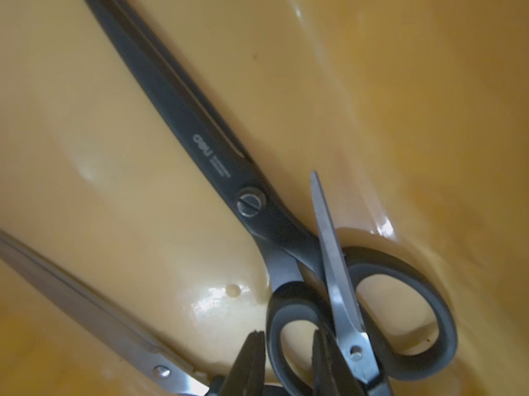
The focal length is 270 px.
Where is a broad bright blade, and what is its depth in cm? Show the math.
Location: (123, 336)
Opposite edges: (83, 326), (103, 300)
Span in the image = sqrt((103 - 83)^2 + (326 - 300)^2) = 33 px
Physical span: about 1.3 cm
Depth = focal length * physical span / span in the image = 270 * 1.3 / 33 = 10.6 cm
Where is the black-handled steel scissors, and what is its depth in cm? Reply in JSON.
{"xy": [288, 244], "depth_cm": 8.9}
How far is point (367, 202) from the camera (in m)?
0.090
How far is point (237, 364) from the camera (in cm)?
7.4
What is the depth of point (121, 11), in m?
0.072
